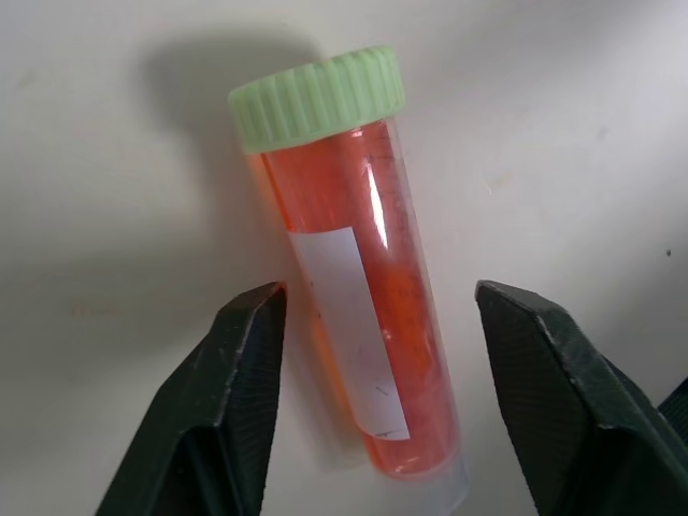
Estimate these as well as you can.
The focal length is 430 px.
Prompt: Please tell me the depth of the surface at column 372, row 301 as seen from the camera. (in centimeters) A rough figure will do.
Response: 9 cm

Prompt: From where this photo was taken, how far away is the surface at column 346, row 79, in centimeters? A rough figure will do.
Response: 8 cm

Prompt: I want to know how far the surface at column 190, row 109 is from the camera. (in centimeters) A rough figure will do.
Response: 9 cm

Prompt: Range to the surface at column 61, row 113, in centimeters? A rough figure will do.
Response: 8 cm

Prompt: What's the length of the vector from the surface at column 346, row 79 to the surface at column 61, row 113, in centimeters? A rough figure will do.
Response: 6 cm

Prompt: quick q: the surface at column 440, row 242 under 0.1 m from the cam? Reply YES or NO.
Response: NO

